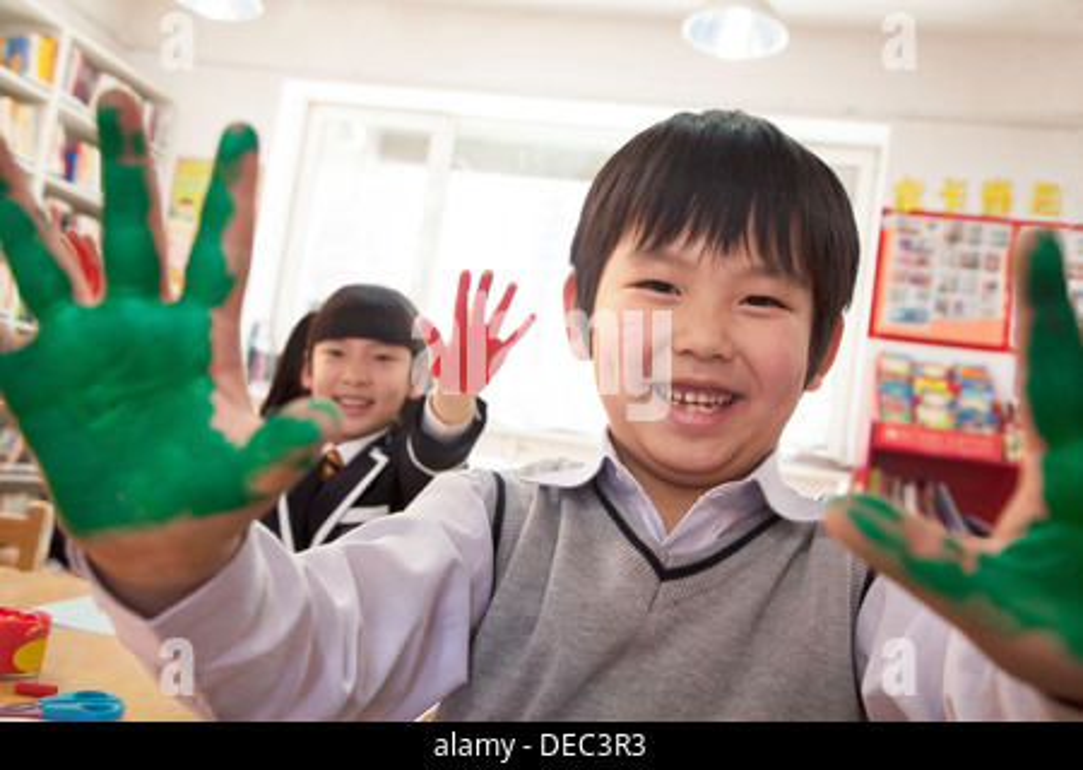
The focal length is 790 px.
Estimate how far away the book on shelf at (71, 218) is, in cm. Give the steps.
Edge pixels: (43, 204), (100, 236)
Real size ~ 26.3 cm
Apparent size = sqrt((100 - 43)**2 + (236 - 204)**2) = 65 px
Depth = focal length * real size / apparent size = 790 * 26.3 / 65 = 319.6 cm
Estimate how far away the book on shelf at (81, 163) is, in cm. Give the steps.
Edge pixels: (81, 142), (81, 186)
Real size ~ 18.0 cm
Apparent size = 186 - 142 = 44 px
Depth = focal length * real size / apparent size = 790 * 18.0 / 44 = 323.2 cm
